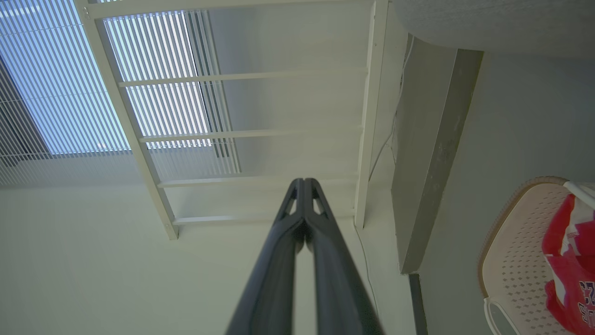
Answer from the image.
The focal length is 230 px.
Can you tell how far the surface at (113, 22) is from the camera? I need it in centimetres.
71.4 centimetres
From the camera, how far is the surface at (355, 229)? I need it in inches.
40.5 inches
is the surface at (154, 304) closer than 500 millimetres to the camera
no
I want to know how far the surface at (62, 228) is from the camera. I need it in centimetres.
106.6 centimetres
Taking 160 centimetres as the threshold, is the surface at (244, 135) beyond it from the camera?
no
